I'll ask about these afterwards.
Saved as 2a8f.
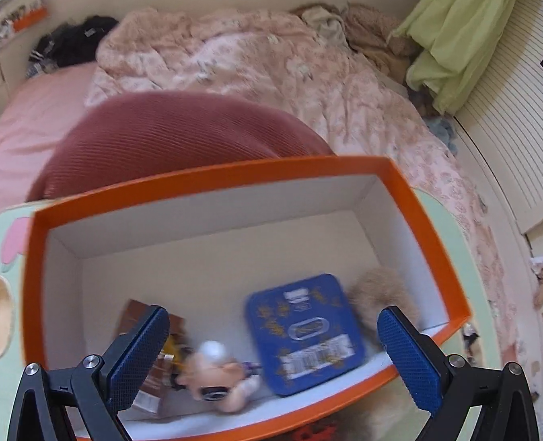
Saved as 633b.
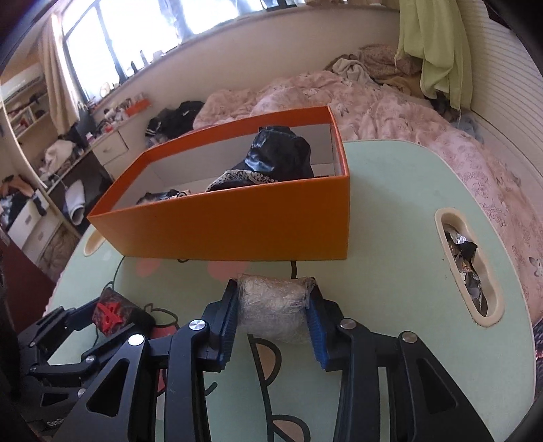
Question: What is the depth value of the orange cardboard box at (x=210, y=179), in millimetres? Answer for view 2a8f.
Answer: The depth of the orange cardboard box at (x=210, y=179) is 131 mm.

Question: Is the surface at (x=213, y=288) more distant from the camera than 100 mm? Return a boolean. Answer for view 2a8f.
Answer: True

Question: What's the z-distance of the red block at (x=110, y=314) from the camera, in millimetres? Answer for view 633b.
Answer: From where the picture was taken, the red block at (x=110, y=314) is about 113 mm away.

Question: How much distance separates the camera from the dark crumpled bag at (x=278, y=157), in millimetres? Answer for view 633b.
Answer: Measured from the camera, the dark crumpled bag at (x=278, y=157) is 134 mm away.

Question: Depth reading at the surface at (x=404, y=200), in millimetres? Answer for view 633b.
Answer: Seen from the camera, the surface at (x=404, y=200) lies at a depth of 149 mm.

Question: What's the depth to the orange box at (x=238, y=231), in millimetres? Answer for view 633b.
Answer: The photo places the orange box at (x=238, y=231) at a depth of 127 mm.

